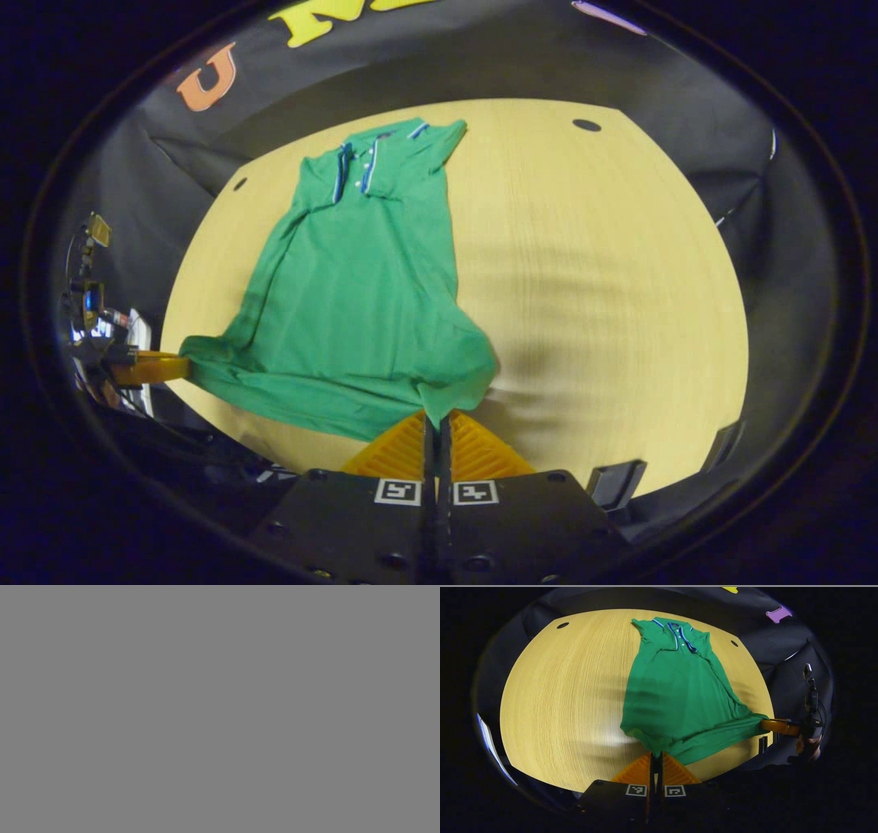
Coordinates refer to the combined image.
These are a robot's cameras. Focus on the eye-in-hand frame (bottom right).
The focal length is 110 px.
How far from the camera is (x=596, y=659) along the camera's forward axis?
0.658ft

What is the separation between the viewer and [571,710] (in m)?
0.175

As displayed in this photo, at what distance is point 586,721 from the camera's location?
17.9 centimetres

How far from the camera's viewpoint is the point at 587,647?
0.199 m
